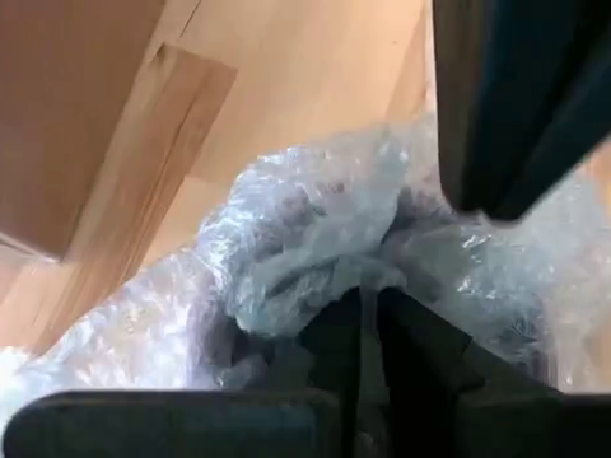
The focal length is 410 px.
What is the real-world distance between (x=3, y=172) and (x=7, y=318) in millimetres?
64

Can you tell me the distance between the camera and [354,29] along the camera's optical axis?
0.238 metres

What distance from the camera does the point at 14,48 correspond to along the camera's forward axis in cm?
14.5

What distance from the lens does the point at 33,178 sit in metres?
0.161

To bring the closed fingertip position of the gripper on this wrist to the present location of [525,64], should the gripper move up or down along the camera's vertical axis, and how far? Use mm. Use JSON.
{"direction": "up", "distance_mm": 46}

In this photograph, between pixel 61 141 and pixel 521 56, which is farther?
pixel 61 141

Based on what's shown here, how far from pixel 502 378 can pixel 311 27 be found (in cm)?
22.4

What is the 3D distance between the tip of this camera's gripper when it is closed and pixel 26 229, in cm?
13.4

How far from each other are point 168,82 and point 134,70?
17 mm

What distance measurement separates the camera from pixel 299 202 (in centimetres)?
10.3

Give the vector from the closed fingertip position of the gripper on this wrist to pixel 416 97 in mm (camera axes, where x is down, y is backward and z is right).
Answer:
(-93, -117, 45)

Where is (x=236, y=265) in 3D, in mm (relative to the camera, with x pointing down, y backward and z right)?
(9, -103, -17)

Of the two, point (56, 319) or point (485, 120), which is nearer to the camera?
point (485, 120)

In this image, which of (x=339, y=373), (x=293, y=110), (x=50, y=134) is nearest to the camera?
(x=339, y=373)

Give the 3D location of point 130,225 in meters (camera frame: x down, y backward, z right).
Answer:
(-0.001, -0.189, -0.078)

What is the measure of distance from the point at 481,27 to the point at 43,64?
0.160 metres

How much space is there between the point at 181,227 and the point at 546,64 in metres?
0.161

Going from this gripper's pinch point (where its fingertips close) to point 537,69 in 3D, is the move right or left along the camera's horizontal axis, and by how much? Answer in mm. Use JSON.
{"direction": "right", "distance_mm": 20}

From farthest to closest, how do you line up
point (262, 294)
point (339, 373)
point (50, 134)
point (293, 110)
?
point (293, 110) → point (50, 134) → point (262, 294) → point (339, 373)

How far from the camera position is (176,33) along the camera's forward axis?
0.739 feet

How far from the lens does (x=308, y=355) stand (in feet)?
0.222

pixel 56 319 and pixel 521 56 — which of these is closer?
pixel 521 56

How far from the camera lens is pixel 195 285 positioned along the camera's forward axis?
0.354 ft

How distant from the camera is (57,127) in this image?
0.170 meters

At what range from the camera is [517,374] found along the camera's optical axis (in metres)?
0.060

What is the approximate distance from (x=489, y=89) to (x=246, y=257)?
6.5cm

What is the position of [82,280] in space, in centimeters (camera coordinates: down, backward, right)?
(2.2, -18.0, -9.4)
